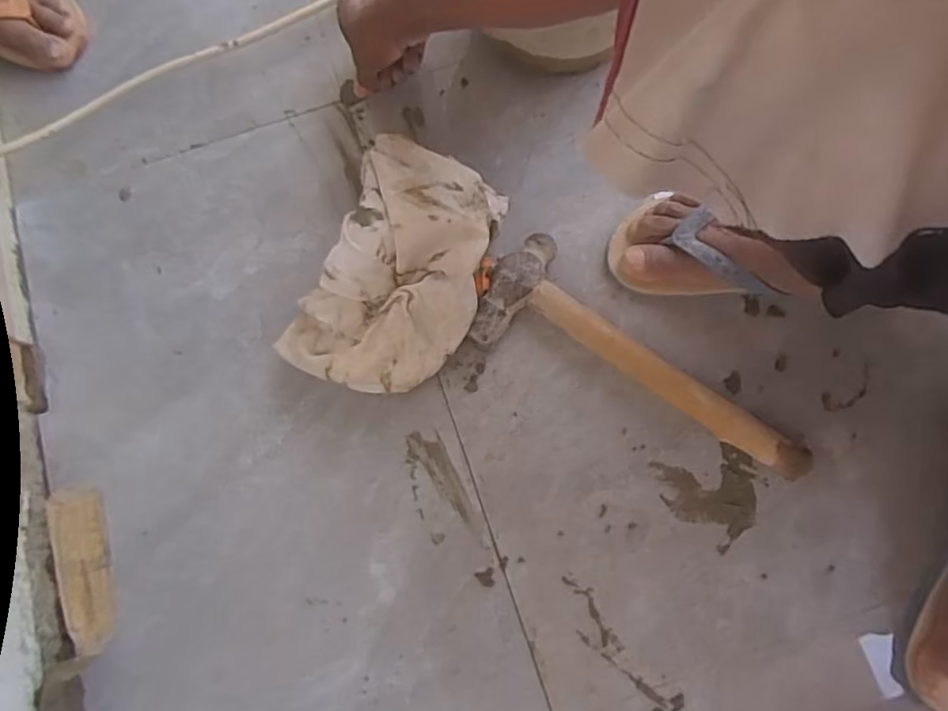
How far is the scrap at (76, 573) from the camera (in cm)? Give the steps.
Edge pixels: (72, 490), (95, 655)
Real span ≈ 11.8 cm
Span in pixels = √((95 − 72)² + (655 − 490)²) = 167 px
Focal length ≈ 620 px
Distance = focal length × real span ÷ span in pixels = 620 × 11.8 ÷ 167 = 43.8 cm
